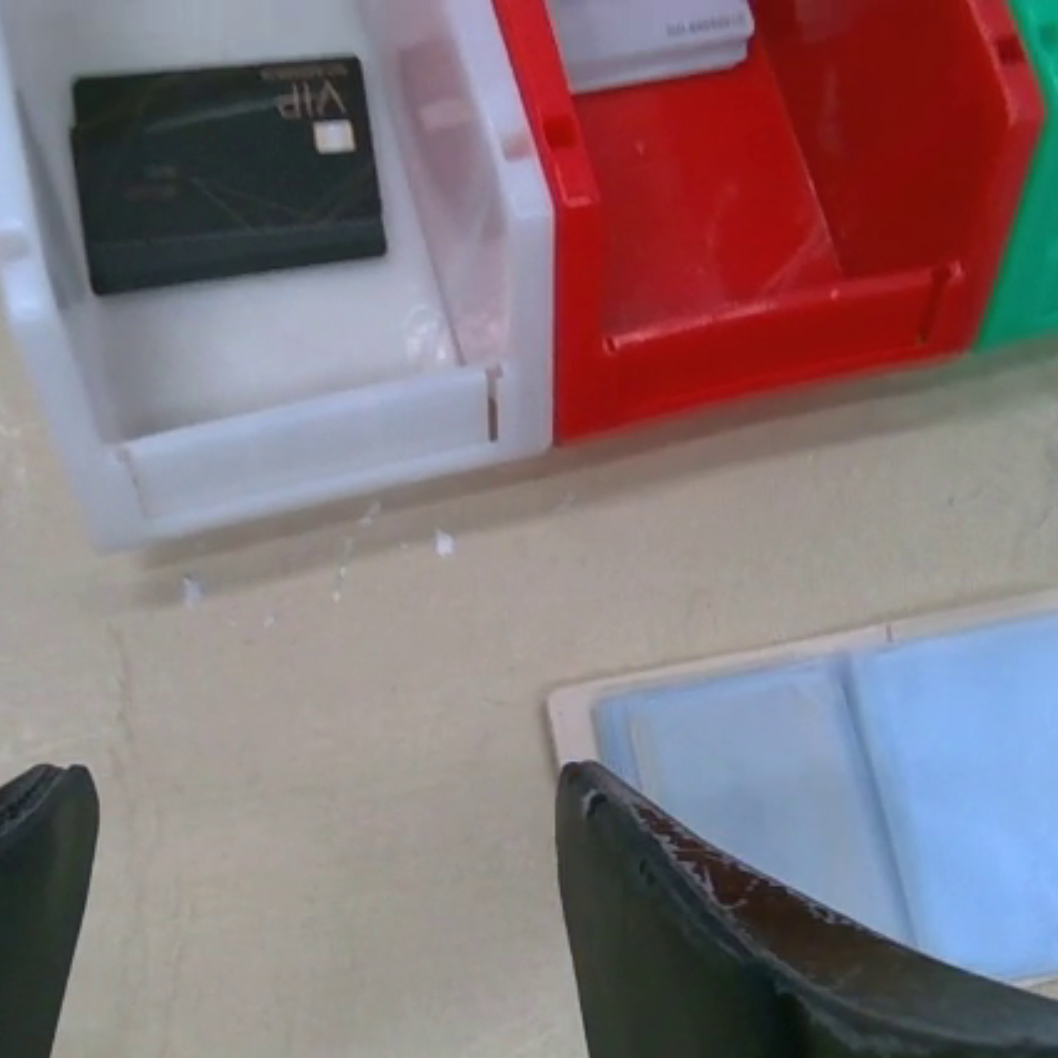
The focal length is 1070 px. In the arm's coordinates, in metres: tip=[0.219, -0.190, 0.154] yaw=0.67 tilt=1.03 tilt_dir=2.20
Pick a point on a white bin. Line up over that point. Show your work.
White bin: at (302, 436)
Going straight down, the gripper lands at: (309, 806)
Offset right in the picture: about -0.003 m
Offset up in the picture: about 0.087 m
Picture right, in the arm's axes = (cos(yaw), sin(yaw)) = (cos(0.67), sin(0.67)) = (0.784, 0.621)
Picture up, in the arm's axes = (-sin(yaw), cos(yaw)) = (-0.621, 0.784)
Move = offset right * picture right + offset up * picture up = -0.003 * (0.784, 0.621) + 0.087 * (-0.621, 0.784) = (-0.056, 0.066) m
Target = tip + move = (0.219, -0.190) + (-0.056, 0.066) = (0.163, -0.124) m
Length of the move = sqrt((-0.056)^2 + 0.066^2) = 0.087 m
Already lined up (within 0.02 m)? 0.087 >= 0.02, so no
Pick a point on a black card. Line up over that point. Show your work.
Black card: at (227, 170)
Going straight down, the gripper lands at: (309, 806)
Offset right in the picture: about -0.026 m
Offset up in the picture: about 0.179 m
Picture right, in the arm's axes = (cos(yaw), sin(yaw)) = (cos(0.67), sin(0.67)) = (0.784, 0.621)
Picture up, in the arm's axes = (-sin(yaw), cos(yaw)) = (-0.621, 0.784)
Move = offset right * picture right + offset up * picture up = -0.026 * (0.784, 0.621) + 0.179 * (-0.621, 0.784) = (-0.132, 0.124) m
Target = tip + move = (0.219, -0.190) + (-0.132, 0.124) = (0.087, -0.066) m
Length of the move = sqrt((-0.132)^2 + 0.124^2) = 0.181 m
Already lined up (within 0.02 m)? 0.181 >= 0.02, so no
